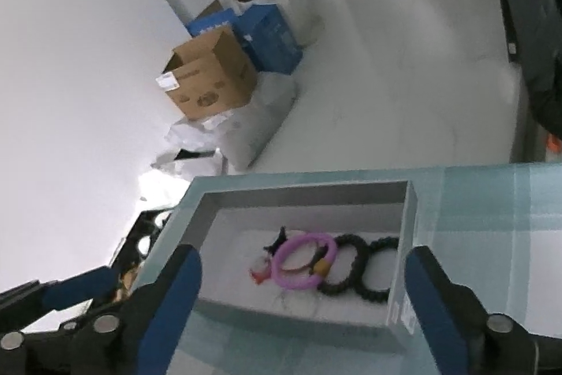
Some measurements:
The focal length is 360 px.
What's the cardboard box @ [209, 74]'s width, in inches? Approximately 11.7 inches.
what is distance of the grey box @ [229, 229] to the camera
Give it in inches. Approximately 12.7 inches.
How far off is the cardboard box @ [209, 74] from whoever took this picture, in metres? Approximately 1.072 metres.
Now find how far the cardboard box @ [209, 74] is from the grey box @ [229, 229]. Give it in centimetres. Approximately 84.8 centimetres.
